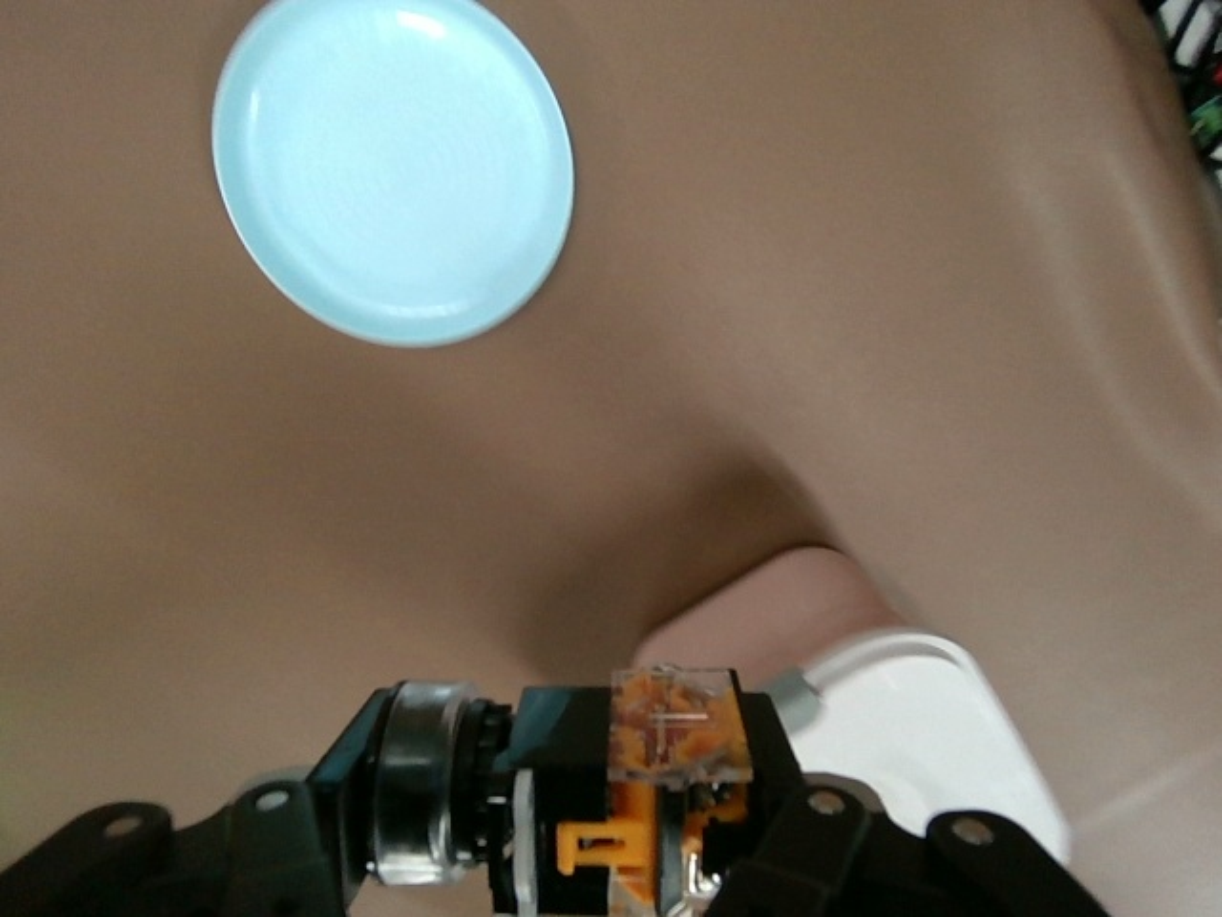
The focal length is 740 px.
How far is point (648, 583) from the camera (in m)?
0.57
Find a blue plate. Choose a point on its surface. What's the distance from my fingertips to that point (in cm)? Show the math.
Where the fingertips would meet: at (570, 746), depth ≈ 16.4 cm
Blue plate: at (392, 153), depth ≈ 39.9 cm
Forward = object depth - fingertip depth = 39.9 - 16.4 = 23.5 cm
Right of the fingertips ≈ -11.2 cm
Down from the fingertips ≈ -23.2 cm
Straight-line distance = √(forward² + right² + down²) = √(23.5² + (-11.2)² + (-23.2)²) = 34.9 cm
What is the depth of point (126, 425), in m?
0.45
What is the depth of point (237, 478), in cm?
47.9
